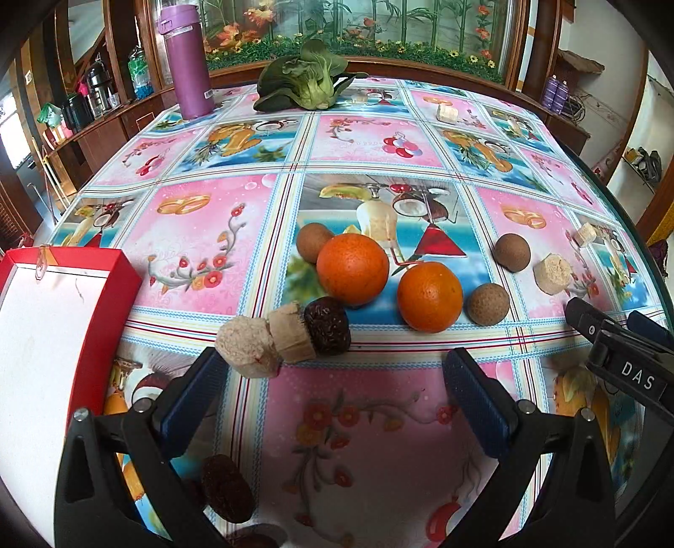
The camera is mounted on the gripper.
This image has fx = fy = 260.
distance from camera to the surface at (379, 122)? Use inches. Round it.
Roughly 11 inches
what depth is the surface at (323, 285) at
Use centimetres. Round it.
Roughly 12 centimetres
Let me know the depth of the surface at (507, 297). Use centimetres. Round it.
Roughly 11 centimetres
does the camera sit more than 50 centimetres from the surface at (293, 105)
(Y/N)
N
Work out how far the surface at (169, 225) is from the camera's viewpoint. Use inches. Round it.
Roughly 7 inches
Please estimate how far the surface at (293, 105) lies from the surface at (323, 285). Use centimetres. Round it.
Roughly 31 centimetres
